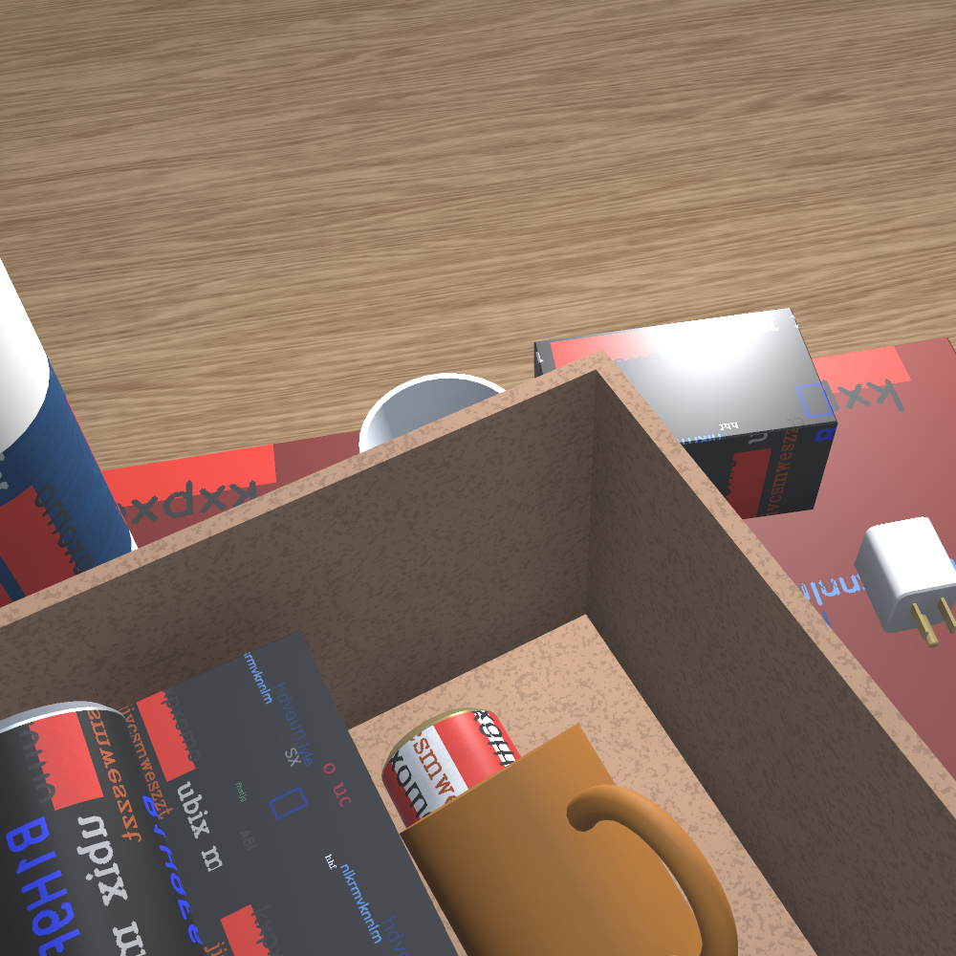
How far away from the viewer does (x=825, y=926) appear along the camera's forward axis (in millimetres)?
455

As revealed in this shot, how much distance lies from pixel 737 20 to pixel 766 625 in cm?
185.9

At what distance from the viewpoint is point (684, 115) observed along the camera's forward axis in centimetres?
189.8

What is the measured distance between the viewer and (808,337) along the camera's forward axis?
1.609 m

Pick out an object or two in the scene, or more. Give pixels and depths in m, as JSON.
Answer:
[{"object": "plug", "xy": [908, 577], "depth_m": 0.538}]

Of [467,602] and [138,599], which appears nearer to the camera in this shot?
[138,599]

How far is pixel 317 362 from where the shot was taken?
162.4 cm

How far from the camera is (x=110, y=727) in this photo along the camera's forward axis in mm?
351

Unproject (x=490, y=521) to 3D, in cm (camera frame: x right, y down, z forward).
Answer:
(0.5, 1.7, 47.6)

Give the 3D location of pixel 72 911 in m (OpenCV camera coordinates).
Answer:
(-0.103, 0.110, 0.316)

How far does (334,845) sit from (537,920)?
0.066m

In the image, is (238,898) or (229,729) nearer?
(238,898)

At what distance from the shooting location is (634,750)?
529mm

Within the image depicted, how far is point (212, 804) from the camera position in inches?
15.25

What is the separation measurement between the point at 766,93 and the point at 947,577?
5.062 feet

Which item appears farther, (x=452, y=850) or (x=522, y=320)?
(x=522, y=320)

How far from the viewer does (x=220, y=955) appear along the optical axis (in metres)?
0.361

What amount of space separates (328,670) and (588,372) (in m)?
0.162
